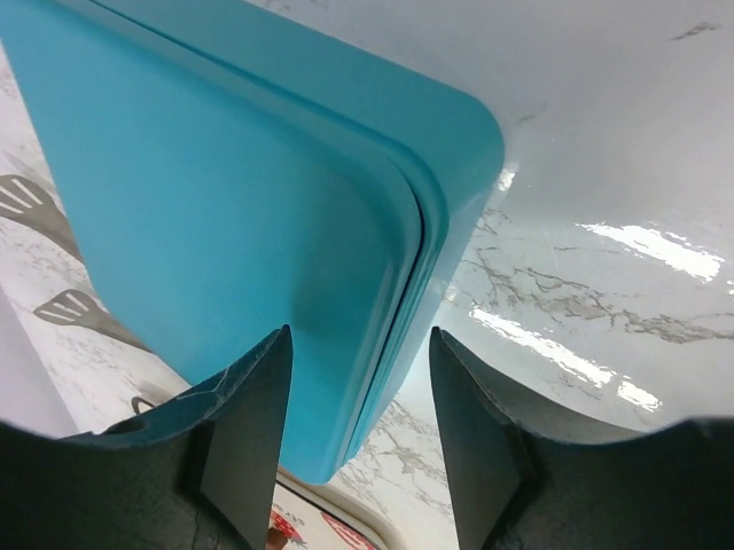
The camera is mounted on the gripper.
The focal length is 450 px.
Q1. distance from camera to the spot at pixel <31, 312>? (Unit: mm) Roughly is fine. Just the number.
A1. 608

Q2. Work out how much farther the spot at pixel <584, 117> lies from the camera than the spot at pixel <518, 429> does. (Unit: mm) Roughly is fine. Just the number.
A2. 68

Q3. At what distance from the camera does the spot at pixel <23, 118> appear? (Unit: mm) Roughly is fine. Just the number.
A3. 326

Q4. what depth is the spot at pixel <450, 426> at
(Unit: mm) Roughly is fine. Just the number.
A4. 115

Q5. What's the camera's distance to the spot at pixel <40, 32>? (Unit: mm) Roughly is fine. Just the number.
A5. 154

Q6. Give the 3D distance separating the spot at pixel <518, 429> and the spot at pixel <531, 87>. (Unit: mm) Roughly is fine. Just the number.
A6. 114

